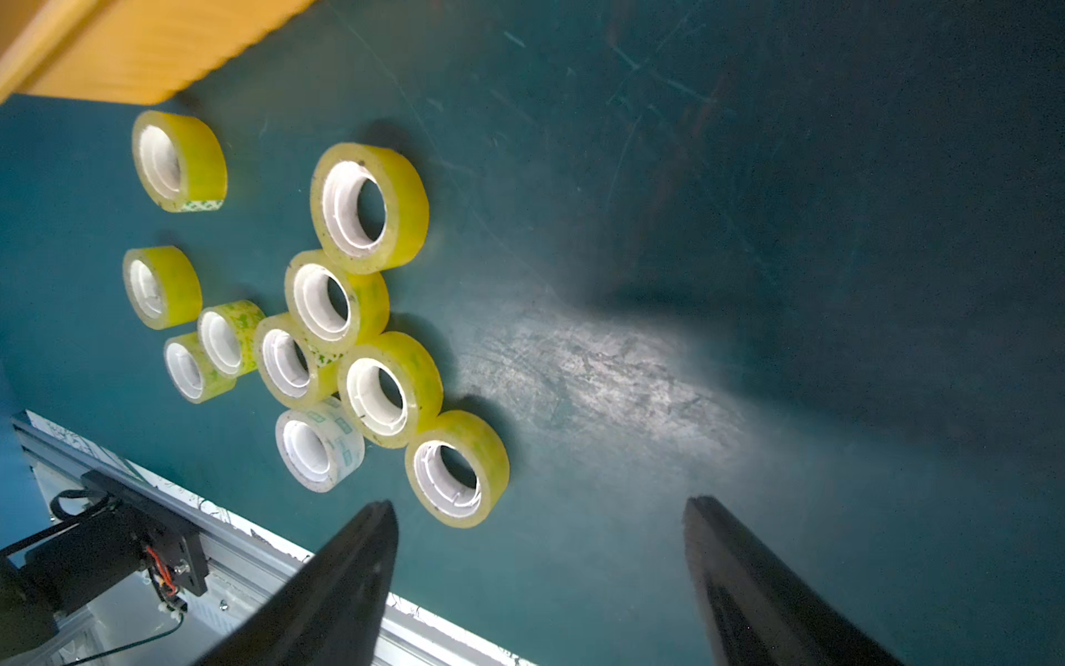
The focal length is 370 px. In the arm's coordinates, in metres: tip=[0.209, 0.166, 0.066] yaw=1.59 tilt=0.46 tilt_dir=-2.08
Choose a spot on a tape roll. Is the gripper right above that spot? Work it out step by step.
Tape roll: pixel (179, 160)
Going straight down, the gripper lands at: (592, 423)
Error right in the picture: about -0.215 m
Error up in the picture: about 0.101 m
Picture right, in the arm's axes = (cos(yaw), sin(yaw)) = (cos(1.59), sin(1.59)) = (-0.019, 1.000)
Picture up, in the arm's axes = (-sin(yaw), cos(yaw)) = (-1.000, -0.019)
Move = error right * picture right + error up * picture up = -0.215 * (-0.019, 1.000) + 0.101 * (-1.000, -0.019) = (-0.097, -0.217) m
Goal = tip + move = (0.209, 0.166) + (-0.097, -0.217) = (0.112, -0.051) m
Distance to move = sqrt((-0.097)^2 + (-0.217)^2) = 0.238 m
Lined up (within 0.02 m)? 0.238 >= 0.02, so no
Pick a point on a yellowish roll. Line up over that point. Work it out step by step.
Yellowish roll: pixel (157, 269)
Going straight down, the gripper lands at: (592, 423)
Error right in the picture: about -0.263 m
Error up in the picture: about 0.047 m
Picture right, in the arm's axes = (cos(yaw), sin(yaw)) = (cos(1.59), sin(1.59)) = (-0.019, 1.000)
Picture up, in the arm's axes = (-sin(yaw), cos(yaw)) = (-1.000, -0.019)
Move = error right * picture right + error up * picture up = -0.263 * (-0.019, 1.000) + 0.047 * (-1.000, -0.019) = (-0.042, -0.264) m
Goal = tip + move = (0.209, 0.166) + (-0.042, -0.264) = (0.167, -0.098) m
Distance to move = sqrt((-0.042)^2 + (-0.264)^2) = 0.267 m
Lined up to begin with (within 0.02 m)? 0.267 >= 0.02, so no
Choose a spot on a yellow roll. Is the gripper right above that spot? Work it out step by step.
Yellow roll: pixel (460, 505)
Going straight down, the gripper lands at: (592, 423)
Error right in the picture: about -0.058 m
Error up in the picture: about -0.047 m
Picture right, in the arm's axes = (cos(yaw), sin(yaw)) = (cos(1.59), sin(1.59)) = (-0.019, 1.000)
Picture up, in the arm's axes = (-sin(yaw), cos(yaw)) = (-1.000, -0.019)
Move = error right * picture right + error up * picture up = -0.058 * (-0.019, 1.000) + (-0.047) * (-1.000, -0.019) = (0.048, -0.057) m
Goal = tip + move = (0.209, 0.166) + (0.048, -0.057) = (0.257, 0.109) m
Distance to move = sqrt(0.048^2 + (-0.057)^2) = 0.075 m
Lined up (within 0.02 m)? 0.075 >= 0.02, so no
